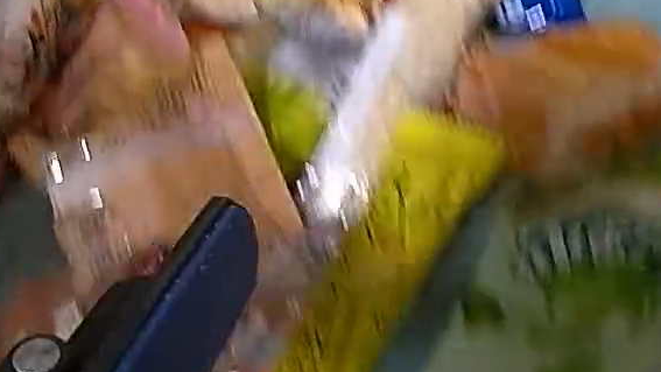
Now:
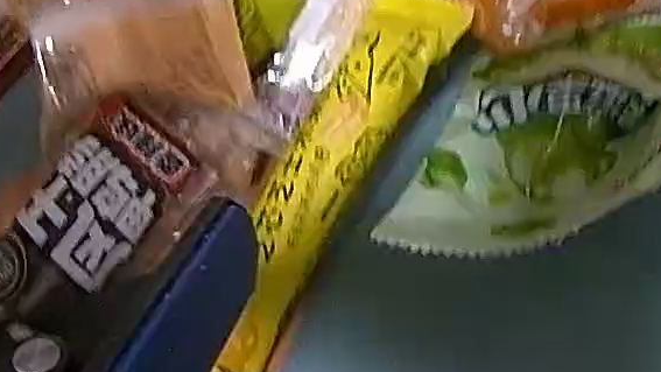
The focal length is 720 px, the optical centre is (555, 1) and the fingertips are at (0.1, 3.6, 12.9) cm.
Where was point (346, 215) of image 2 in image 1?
[382, 359]
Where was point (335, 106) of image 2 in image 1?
[366, 248]
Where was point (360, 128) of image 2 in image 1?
[393, 270]
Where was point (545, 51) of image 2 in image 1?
[582, 184]
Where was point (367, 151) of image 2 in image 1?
[401, 292]
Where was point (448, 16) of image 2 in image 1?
[479, 150]
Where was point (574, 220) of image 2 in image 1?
out of view
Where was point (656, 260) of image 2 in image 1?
out of view
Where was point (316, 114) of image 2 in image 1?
[346, 256]
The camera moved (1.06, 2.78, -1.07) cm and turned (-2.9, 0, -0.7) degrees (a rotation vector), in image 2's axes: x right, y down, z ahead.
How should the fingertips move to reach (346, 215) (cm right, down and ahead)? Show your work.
In image 1: (382, 359)
Lens distortion: too large to triangulate
Depth by eye ~ 21.2 cm
Right of the camera ~ -6.6 cm
Down from the camera ~ 6.7 cm
From the fingertips = (right, down, depth) - fingertips = (-6.6, 6.7, 21.2) - (0.1, 3.6, 12.9) = (-6.7, 3.1, 8.3) cm
Between the fingers? no
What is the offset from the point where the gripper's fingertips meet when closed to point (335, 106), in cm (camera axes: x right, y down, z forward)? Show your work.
In image 1: (366, 248)
Lens distortion: too large to triangulate
Depth by eye ~ 20.0 cm
Right of the camera ~ -6.4 cm
Down from the camera ~ 3.1 cm
From the fingertips = (right, down, depth) - fingertips = (-6.4, 3.1, 20.0) - (0.1, 3.6, 12.9) = (-6.5, -0.5, 7.1) cm
Between the fingers? no
